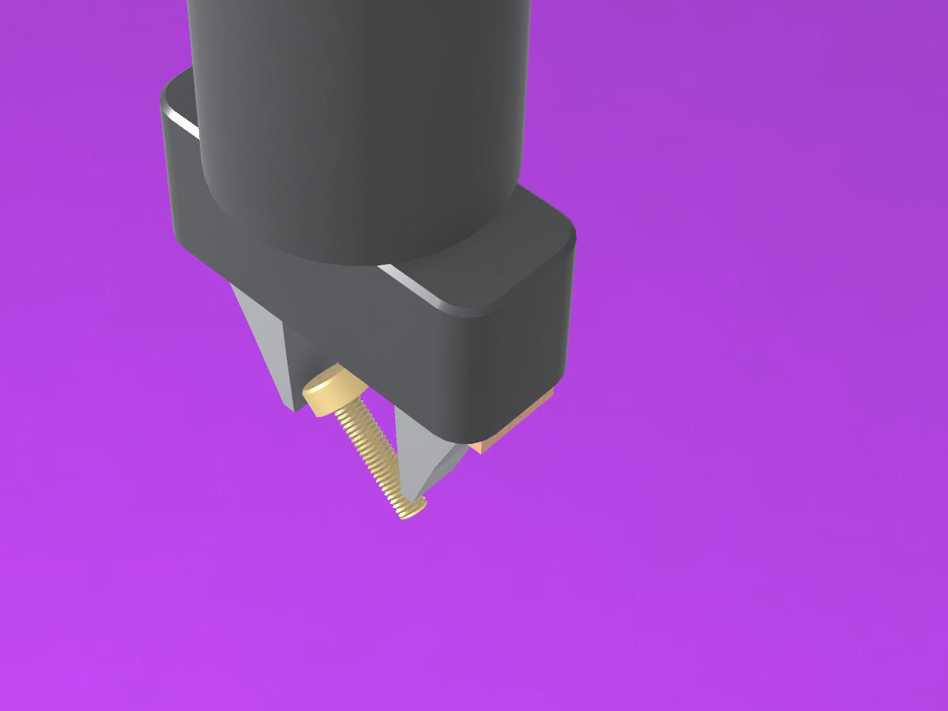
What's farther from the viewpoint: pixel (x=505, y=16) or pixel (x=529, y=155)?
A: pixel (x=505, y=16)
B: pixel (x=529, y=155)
B
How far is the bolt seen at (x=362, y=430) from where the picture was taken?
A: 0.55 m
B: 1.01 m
A
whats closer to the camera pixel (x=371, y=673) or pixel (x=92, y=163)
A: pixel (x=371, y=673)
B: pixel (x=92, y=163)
A
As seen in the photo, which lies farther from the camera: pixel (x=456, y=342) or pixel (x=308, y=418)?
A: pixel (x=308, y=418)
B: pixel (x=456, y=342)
A
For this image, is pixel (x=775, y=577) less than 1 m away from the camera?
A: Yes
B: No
B
